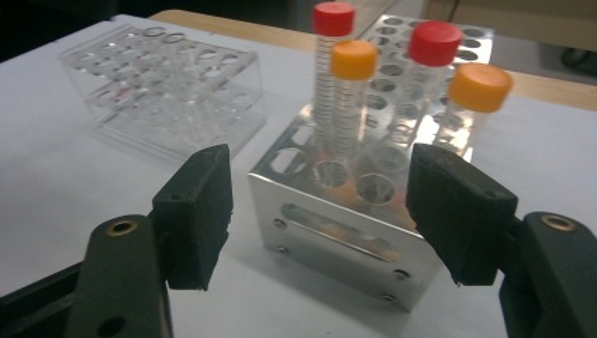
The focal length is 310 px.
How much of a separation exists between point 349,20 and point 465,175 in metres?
0.102

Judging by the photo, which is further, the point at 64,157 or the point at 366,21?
the point at 366,21

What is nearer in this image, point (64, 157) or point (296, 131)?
point (296, 131)

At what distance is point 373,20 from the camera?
226.3 cm

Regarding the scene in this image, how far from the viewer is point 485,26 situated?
125.6 centimetres

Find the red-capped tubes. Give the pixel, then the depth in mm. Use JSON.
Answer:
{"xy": [334, 21], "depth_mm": 145}

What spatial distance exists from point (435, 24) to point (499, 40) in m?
2.337

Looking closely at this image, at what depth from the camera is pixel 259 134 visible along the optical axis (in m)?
0.294

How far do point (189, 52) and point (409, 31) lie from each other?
195mm

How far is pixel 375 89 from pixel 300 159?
8.5 cm

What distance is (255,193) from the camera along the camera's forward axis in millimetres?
167

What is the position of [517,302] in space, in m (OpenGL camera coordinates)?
(0.047, -0.028, -0.064)

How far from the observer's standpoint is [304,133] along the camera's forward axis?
0.587 ft

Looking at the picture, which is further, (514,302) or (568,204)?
(568,204)

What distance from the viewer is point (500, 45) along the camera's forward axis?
6.248ft

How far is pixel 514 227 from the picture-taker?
71mm

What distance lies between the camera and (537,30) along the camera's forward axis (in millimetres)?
1198

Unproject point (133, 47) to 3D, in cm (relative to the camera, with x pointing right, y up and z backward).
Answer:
(-15.0, 11.2, -27.6)

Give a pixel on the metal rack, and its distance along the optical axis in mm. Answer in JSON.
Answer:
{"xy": [331, 211], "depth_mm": 145}
